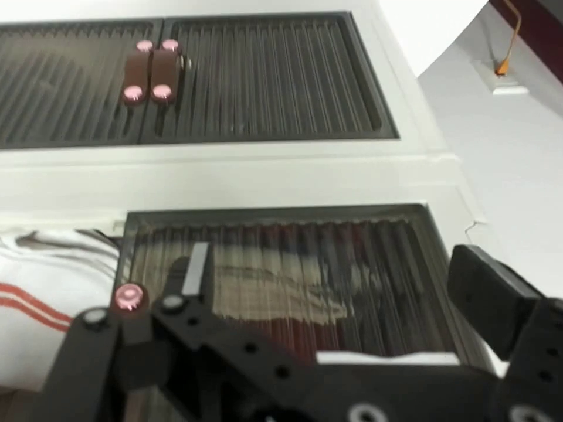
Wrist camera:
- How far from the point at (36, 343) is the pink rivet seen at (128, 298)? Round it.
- Around 0.20 m, point to point.
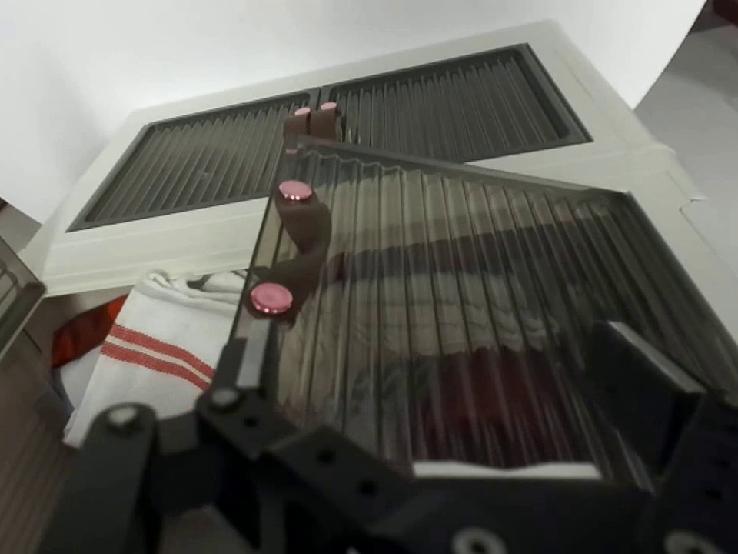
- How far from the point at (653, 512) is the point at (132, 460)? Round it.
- Around 0.08 m, point to point.
